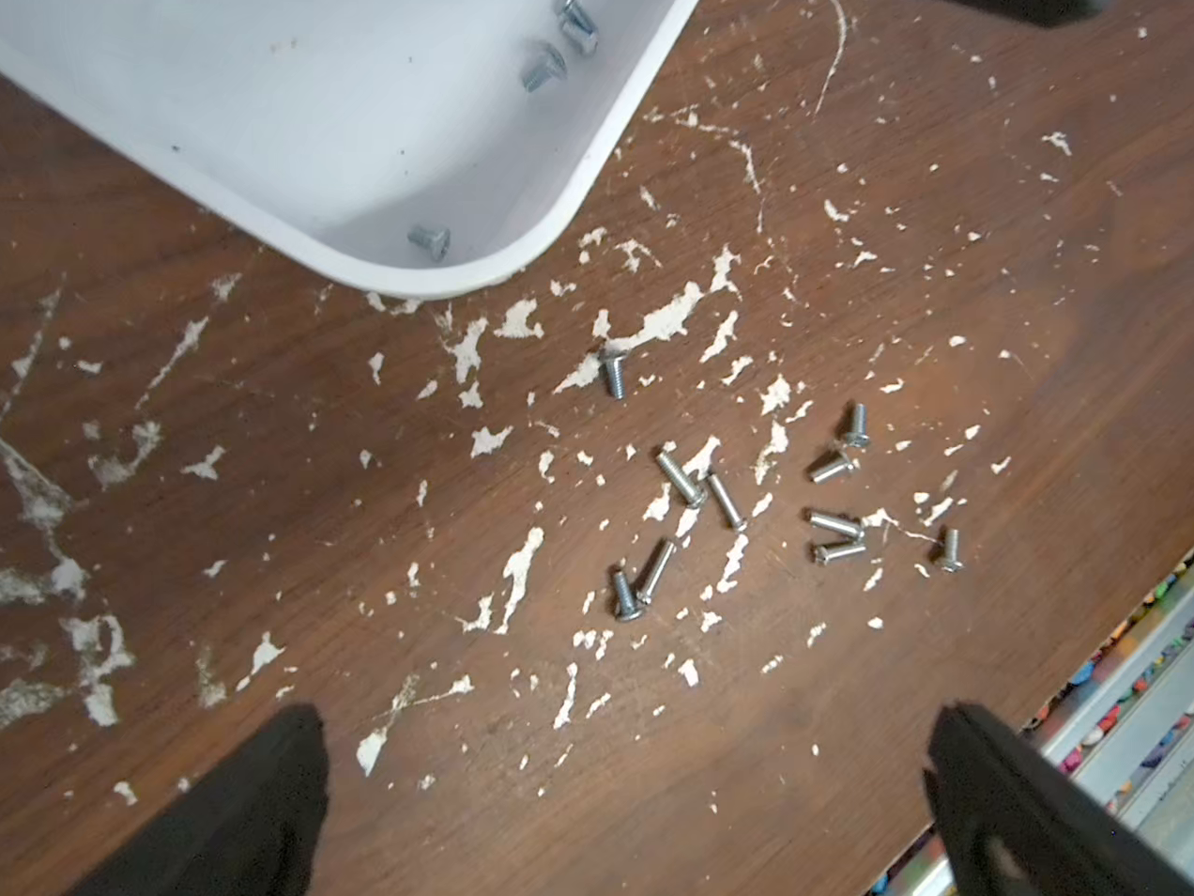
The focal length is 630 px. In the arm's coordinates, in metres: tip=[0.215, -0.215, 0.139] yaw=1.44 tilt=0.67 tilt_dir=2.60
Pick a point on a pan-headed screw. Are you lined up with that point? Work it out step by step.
Pan-headed screw: at (692, 490)
Spot straight below the gripper: (509, 591)
Gap right in the image ≈ 0.065 m
Gap up in the image ≈ 0.031 m
Image right, in the arm's axes = (cos(yaw), sin(yaw)) = (cos(1.44), sin(1.44)) = (0.130, 0.991)
Image up, in the arm's axes = (-sin(yaw), cos(yaw)) = (-0.991, 0.130)
Move = gap right * image right + gap up * image up = 0.065 * (0.130, 0.991) + 0.031 * (-0.991, 0.130) = (-0.022, 0.068) m
Goal = tip + move = (0.215, -0.215) + (-0.022, 0.068) = (0.193, -0.147) m
Distance to move = sqrt((-0.022)^2 + 0.068^2) = 0.071 m
Lined up (within 0.02 m)? 0.071 >= 0.02, so no
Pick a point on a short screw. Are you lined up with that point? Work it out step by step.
Short screw: at (842, 463)
Spot straight below the gripper: (509, 591)
Gap right in the image ≈ 0.128 m
Gap up in the image ≈ 0.040 m
Image right, in the arm's axes = (cos(yaw), sin(yaw)) = (cos(1.44), sin(1.44)) = (0.130, 0.991)
Image up, in the arm's axes = (-sin(yaw), cos(yaw)) = (-0.991, 0.130)
Move = gap right * image right + gap up * image up = 0.128 * (0.130, 0.991) + 0.040 * (-0.991, 0.130) = (-0.023, 0.132) m
Goal = tip + move = (0.215, -0.215) + (-0.023, 0.132) = (0.192, -0.083) m
Distance to move = sqrt((-0.023)^2 + 0.132^2) = 0.134 m
Lined up (within 0.02 m)? 0.134 >= 0.02, so no
